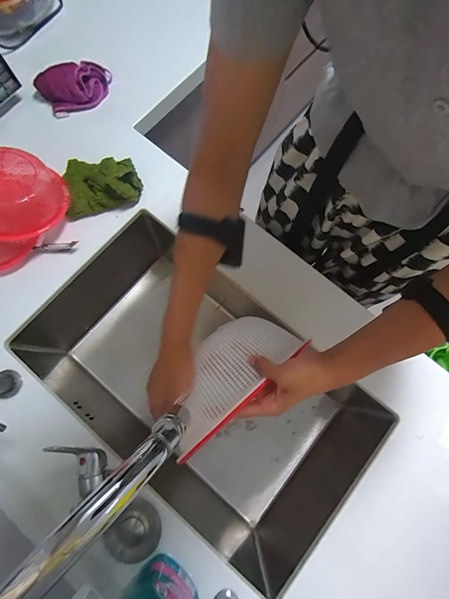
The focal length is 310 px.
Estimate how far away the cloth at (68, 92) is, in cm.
64.8
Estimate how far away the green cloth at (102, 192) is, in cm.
58.3
